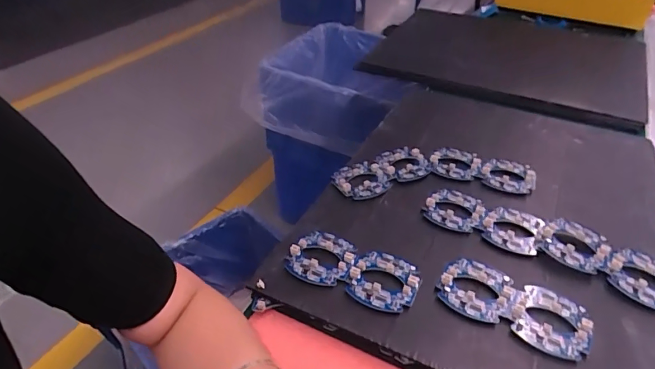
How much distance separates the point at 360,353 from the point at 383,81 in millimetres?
1084

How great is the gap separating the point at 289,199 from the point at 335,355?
3.599 feet

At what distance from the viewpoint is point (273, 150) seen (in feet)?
4.92

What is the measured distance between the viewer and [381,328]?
1.243 ft

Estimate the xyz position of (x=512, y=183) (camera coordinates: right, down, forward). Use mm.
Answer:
(226, -2, 541)

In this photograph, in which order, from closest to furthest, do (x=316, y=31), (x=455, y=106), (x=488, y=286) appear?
(x=488, y=286)
(x=455, y=106)
(x=316, y=31)

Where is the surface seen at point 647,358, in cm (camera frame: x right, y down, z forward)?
(26.5, 14.4, 36.8)

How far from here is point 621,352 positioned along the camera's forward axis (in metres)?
0.37

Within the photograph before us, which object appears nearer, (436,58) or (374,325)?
(374,325)

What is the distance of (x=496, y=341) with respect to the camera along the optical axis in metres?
0.37

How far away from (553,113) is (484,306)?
0.45 meters

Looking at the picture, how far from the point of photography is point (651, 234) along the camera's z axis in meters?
0.52

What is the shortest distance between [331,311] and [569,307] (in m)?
0.21

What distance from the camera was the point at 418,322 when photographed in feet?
1.28

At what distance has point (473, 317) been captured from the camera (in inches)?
15.31

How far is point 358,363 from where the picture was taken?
15.38 inches

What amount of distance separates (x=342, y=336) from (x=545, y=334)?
17.0 centimetres

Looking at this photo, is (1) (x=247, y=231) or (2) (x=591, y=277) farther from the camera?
(1) (x=247, y=231)

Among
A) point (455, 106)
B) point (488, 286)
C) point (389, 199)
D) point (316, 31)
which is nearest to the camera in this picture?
point (488, 286)

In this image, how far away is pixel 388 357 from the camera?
37.6 centimetres

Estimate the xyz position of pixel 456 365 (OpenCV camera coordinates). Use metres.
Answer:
(0.104, 0.146, 0.357)

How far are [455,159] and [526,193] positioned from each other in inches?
3.78

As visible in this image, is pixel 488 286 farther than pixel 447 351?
Yes
